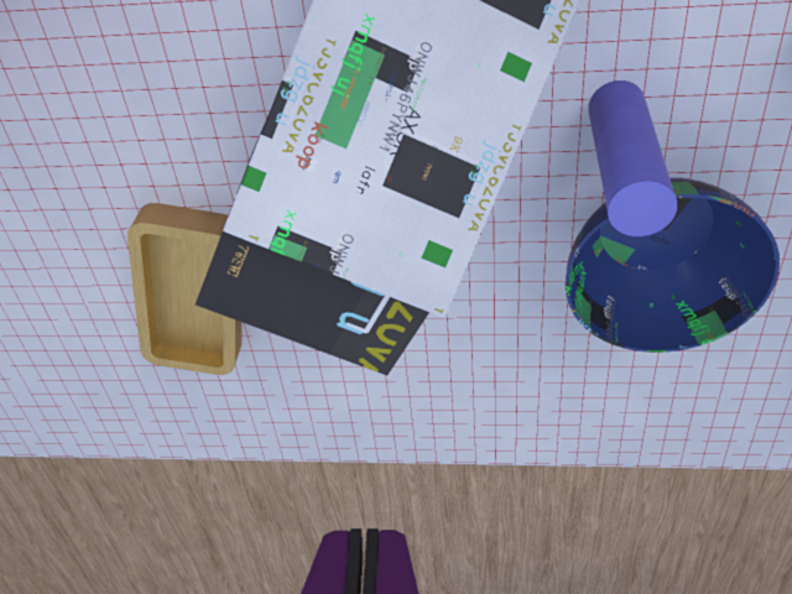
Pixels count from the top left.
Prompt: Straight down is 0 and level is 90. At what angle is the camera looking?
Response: 42 degrees

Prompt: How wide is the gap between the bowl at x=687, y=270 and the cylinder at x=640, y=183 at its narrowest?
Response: 0.6cm

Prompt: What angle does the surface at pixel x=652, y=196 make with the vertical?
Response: 90 degrees

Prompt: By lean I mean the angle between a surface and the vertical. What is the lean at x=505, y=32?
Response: 56 degrees

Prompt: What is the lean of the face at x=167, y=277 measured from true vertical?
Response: 90 degrees

